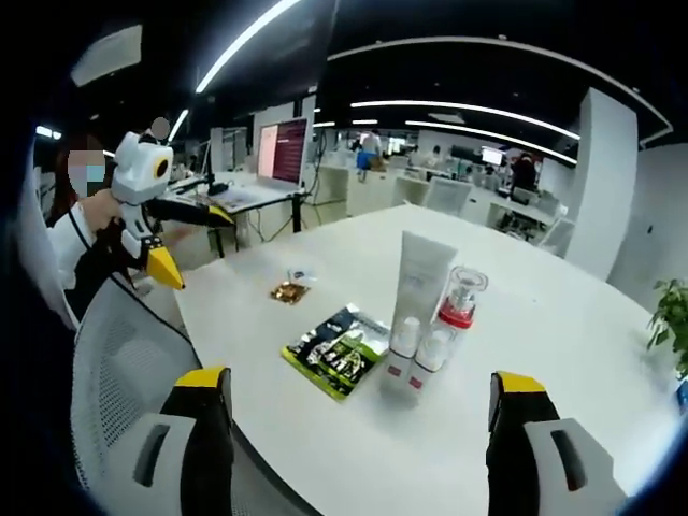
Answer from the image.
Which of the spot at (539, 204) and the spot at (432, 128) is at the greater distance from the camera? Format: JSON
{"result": "spot at (432, 128)"}
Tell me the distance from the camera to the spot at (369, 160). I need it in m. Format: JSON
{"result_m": 2.90}
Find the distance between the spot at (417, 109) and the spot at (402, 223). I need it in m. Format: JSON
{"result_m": 5.09}
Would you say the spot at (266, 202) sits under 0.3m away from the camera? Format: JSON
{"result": false}
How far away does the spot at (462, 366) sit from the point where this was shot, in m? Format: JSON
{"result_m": 0.30}
